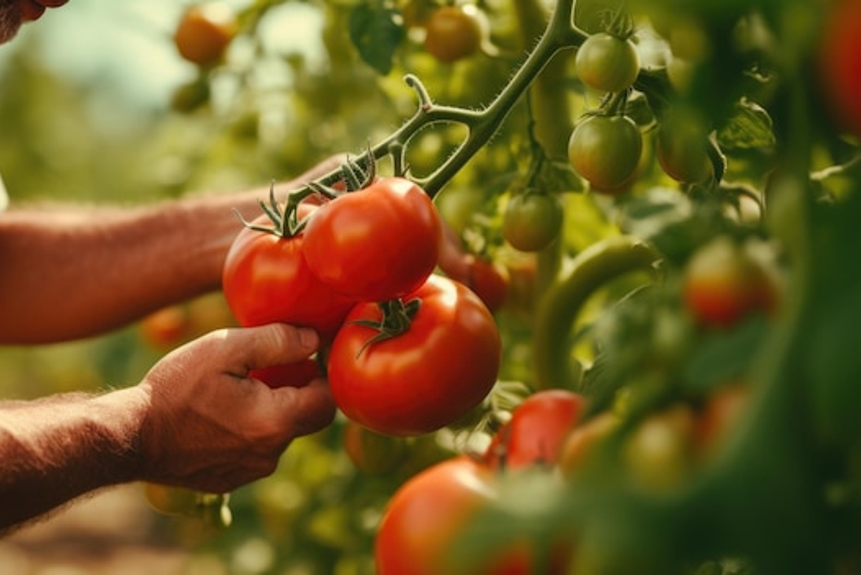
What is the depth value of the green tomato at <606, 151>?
99.2 cm.
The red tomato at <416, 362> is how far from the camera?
94.6 cm.
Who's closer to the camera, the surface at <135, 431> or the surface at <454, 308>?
The surface at <454, 308>.
